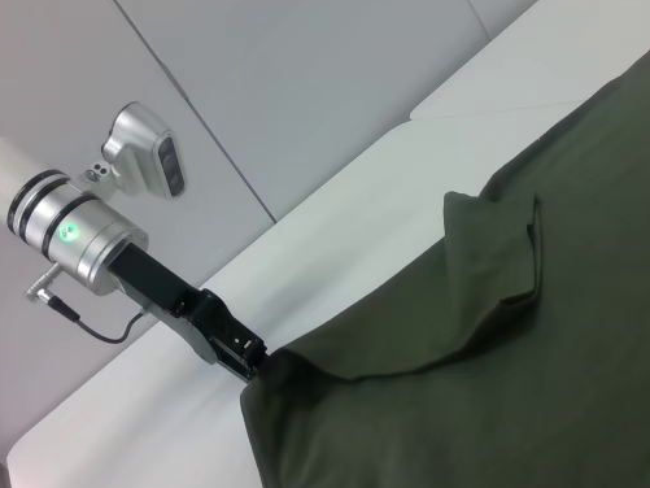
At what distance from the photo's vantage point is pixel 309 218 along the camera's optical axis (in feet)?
2.935

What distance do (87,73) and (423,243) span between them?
43.6 cm

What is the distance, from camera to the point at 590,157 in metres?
0.595

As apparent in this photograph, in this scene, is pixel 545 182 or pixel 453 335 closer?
pixel 453 335

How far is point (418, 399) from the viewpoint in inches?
18.47

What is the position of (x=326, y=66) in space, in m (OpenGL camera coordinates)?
(0.002, 0.219, -0.968)

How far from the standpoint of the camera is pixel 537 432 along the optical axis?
0.392 meters

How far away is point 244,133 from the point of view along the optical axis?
936 millimetres

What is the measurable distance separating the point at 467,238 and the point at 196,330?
211 mm

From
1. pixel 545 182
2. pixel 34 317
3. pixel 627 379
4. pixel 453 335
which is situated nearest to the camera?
pixel 627 379

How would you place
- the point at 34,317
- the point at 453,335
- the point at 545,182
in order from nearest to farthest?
the point at 453,335 → the point at 545,182 → the point at 34,317

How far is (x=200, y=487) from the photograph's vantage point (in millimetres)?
548

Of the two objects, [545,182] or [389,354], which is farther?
[545,182]

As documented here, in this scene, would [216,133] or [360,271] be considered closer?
[360,271]

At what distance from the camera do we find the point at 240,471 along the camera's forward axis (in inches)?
21.10

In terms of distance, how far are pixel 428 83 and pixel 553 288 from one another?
595 mm

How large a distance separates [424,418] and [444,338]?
69 mm

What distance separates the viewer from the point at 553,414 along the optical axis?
39.5 cm

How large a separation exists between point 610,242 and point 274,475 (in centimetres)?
25.2

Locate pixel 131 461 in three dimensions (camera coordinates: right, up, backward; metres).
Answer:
(-0.157, -0.176, -0.644)

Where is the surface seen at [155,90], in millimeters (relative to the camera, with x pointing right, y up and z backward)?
(-193, 175, -888)

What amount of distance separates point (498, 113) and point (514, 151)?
0.112m

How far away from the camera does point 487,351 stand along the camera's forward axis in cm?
47.1
